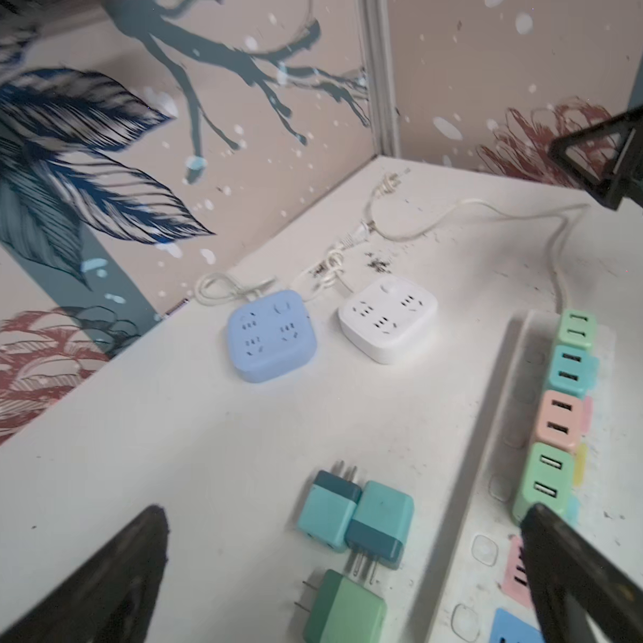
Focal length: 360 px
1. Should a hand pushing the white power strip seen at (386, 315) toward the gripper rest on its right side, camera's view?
yes
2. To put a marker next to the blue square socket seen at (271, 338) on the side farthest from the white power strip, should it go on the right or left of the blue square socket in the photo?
left
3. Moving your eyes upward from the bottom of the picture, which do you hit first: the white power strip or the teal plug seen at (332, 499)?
the teal plug
